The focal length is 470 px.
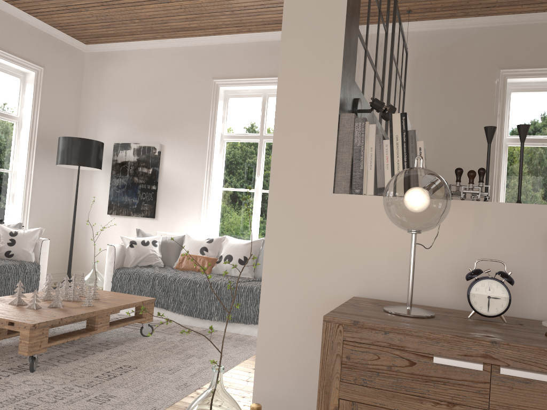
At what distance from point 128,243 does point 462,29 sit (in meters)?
3.90

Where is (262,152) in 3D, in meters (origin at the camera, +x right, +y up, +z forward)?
(-0.13, 0.61, 5.50)

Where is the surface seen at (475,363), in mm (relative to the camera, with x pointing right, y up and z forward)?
(433, -340, 1018)

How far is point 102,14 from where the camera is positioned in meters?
5.16

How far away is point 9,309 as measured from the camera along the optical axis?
295 cm

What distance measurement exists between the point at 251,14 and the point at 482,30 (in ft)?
7.49

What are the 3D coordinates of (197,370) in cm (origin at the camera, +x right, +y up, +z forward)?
(-48, -104, 298)

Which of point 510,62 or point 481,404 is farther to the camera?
point 510,62

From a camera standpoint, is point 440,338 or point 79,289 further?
point 79,289

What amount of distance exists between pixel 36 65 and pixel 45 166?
119cm

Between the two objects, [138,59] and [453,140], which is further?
[138,59]

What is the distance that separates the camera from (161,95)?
5.82 meters

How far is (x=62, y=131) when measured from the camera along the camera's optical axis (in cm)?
599

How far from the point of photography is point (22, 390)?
2439 millimetres

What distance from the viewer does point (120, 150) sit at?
593 cm

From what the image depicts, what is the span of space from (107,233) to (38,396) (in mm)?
3746

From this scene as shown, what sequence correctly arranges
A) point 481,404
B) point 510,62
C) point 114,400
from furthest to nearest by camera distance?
point 510,62
point 114,400
point 481,404

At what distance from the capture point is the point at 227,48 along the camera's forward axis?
5.54 metres

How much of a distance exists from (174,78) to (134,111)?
0.68 meters

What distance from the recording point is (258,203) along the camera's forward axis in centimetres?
548

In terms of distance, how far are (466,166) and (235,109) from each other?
2.68 metres

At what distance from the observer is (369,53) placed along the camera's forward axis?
263 centimetres

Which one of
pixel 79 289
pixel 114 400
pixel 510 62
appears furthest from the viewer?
pixel 510 62
